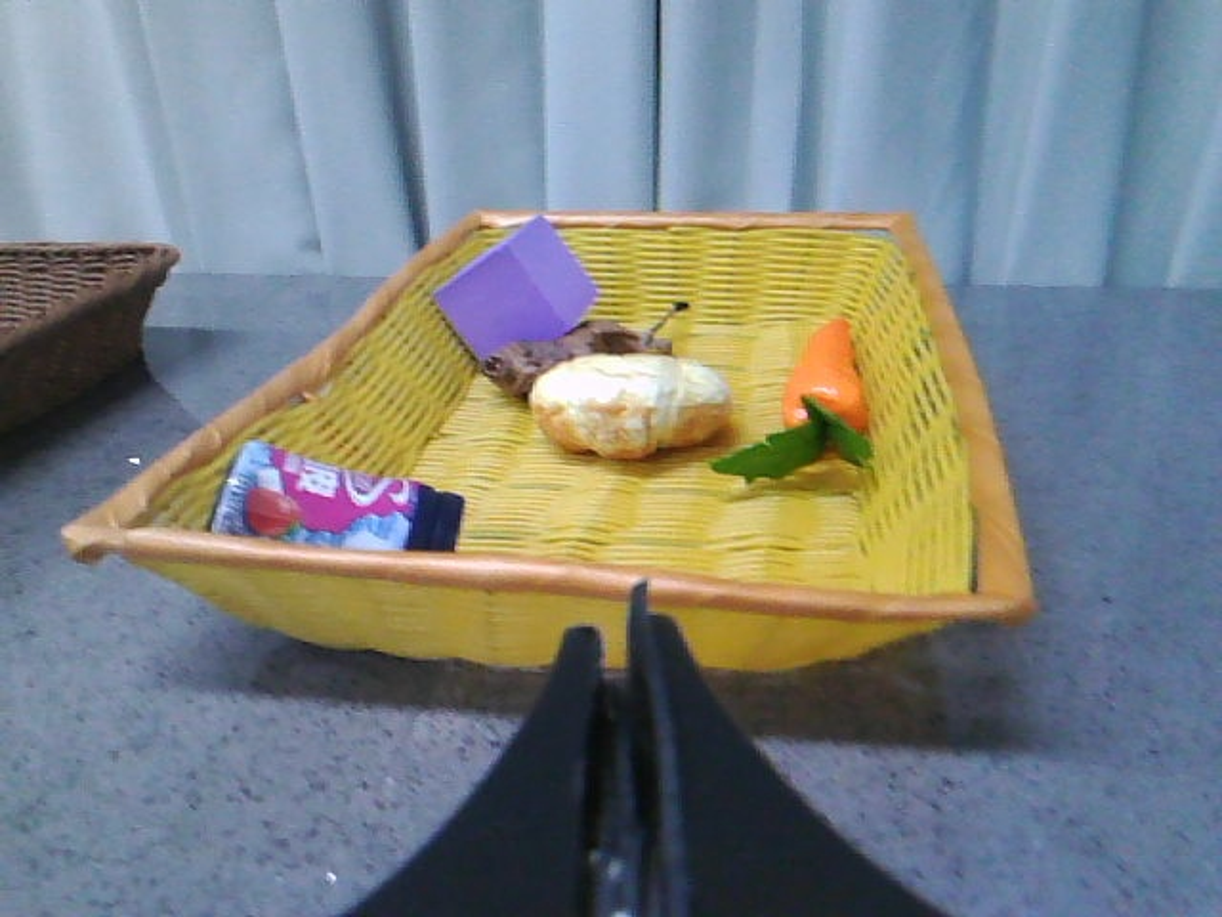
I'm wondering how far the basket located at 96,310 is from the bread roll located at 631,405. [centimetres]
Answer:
approximately 32.7 centimetres
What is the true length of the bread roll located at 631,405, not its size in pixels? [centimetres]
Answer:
approximately 9.4 centimetres
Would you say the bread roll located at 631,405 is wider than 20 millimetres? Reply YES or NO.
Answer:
YES
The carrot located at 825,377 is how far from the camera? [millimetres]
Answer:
approximately 443 millimetres
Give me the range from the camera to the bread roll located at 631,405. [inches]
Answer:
approximately 16.5 inches
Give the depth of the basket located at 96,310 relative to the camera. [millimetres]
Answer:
approximately 537 millimetres
